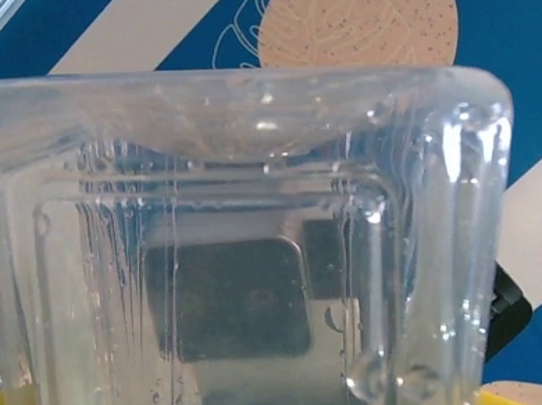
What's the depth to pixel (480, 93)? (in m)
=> ~0.064 metres
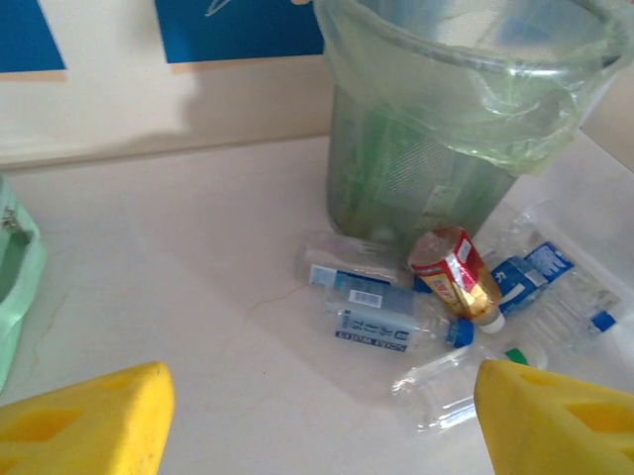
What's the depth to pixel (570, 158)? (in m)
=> ~0.697 metres
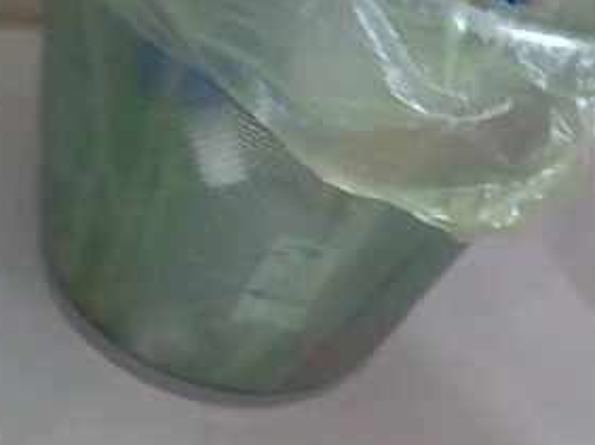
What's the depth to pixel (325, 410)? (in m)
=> ~0.469 metres
